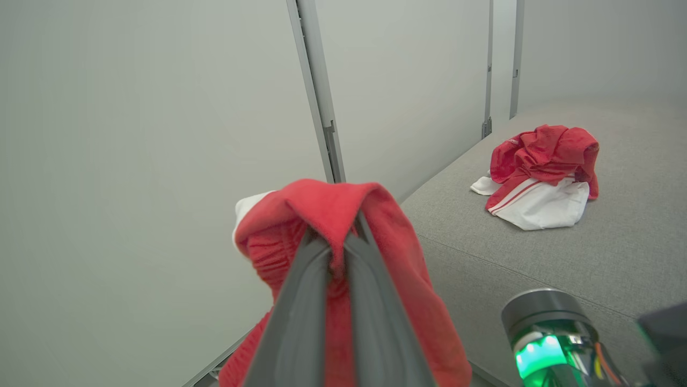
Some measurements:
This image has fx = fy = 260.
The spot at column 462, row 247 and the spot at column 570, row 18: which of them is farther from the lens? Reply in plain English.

The spot at column 570, row 18 is more distant.

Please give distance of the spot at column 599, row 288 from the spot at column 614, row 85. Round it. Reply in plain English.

Straight line: 123 centimeters.

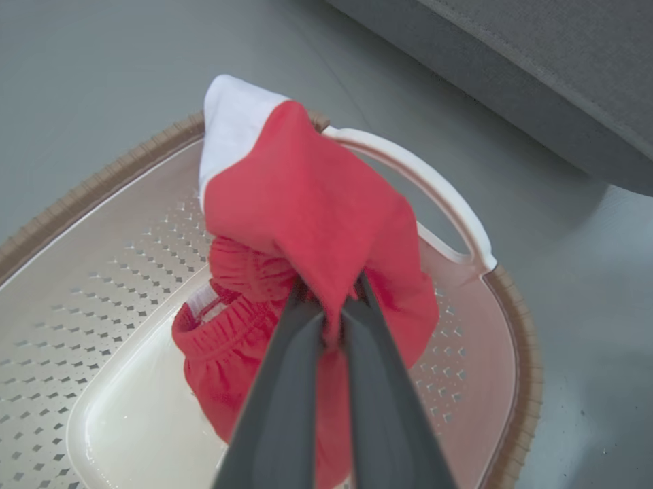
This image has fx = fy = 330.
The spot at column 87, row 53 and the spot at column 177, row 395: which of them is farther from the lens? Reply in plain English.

The spot at column 87, row 53 is more distant.

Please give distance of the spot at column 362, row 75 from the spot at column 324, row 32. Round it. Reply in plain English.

Straight line: 7 centimeters.

